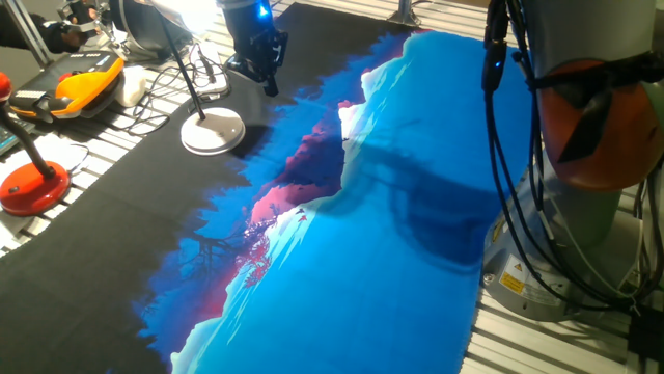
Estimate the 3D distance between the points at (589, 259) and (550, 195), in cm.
10.2
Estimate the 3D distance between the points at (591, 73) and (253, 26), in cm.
46.8
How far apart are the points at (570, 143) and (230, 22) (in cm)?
50.3
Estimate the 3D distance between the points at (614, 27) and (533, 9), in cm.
7.9
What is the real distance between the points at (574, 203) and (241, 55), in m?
0.519
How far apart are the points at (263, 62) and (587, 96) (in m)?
0.488
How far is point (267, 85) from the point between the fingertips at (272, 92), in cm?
2.8
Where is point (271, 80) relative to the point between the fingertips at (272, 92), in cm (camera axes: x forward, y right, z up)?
-2.8, 0.2, 1.6
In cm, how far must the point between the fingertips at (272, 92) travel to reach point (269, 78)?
3.7
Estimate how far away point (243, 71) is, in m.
0.756
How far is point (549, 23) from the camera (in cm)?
47.9
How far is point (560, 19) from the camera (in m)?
0.468
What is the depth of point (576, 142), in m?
0.494
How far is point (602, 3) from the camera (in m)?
0.443
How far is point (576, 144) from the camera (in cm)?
49.5
